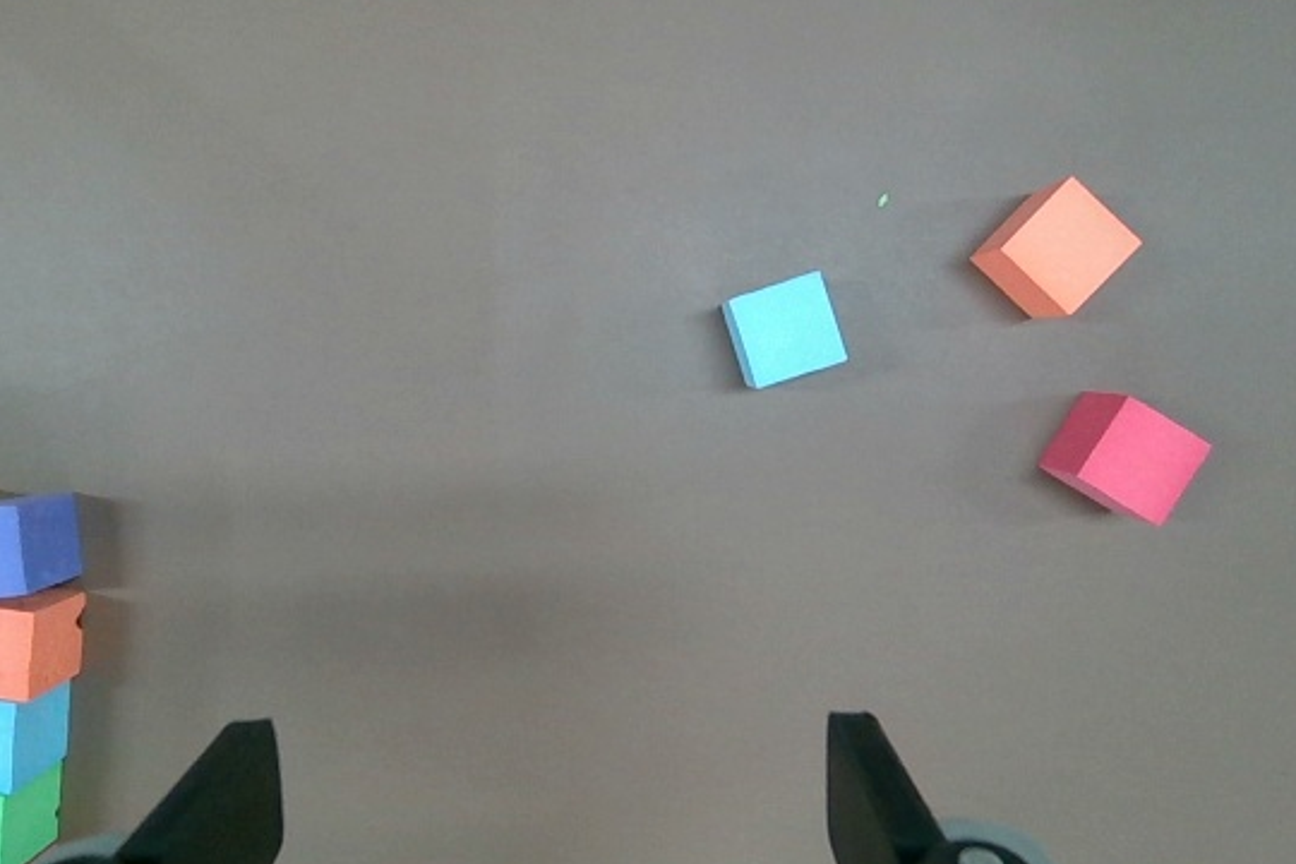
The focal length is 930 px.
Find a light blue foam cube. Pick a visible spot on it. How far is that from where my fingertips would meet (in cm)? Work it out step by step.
Where the fingertips would meet: at (554, 733), depth ≈ 16.4 cm
Light blue foam cube: at (783, 325), depth ≈ 56.9 cm
Ahead = object depth - fingertip depth = 56.9 - 16.4 = 40.5 cm
Right of the fingertips ≈ 11.4 cm
Down from the fingertips ≈ -10.2 cm
Straight-line distance = sqrt(ahead^2 + right^2 + down^2) = sqrt(40.5^2 + 11.4^2 + (-10.2)^2) = 43.3 cm
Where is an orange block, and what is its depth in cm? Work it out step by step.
Location: (1050, 258)
Edge pixels: (1010, 298), (1101, 202)
Size in the image = sqrt((1101 - 1010)^2 + (298 - 202)^2) = 132 px
Actual size ≈ 7.8 cm
Depth = focal length * actual size / size in the image = 930 * 7.8 / 132 = 55.0 cm
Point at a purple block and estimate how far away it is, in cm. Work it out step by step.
Location: (3, 548)
Edge pixels: (2, 501), (12, 596)
Size in the image = sqrt((12 - 2)^2 + (596 - 501)^2) = 96 px
Actual size ≈ 6.2 cm
Depth = focal length * actual size / size in the image = 930 * 6.2 / 96 = 60.1 cm
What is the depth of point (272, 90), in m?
0.636
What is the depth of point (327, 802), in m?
0.656
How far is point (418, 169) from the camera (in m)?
0.635
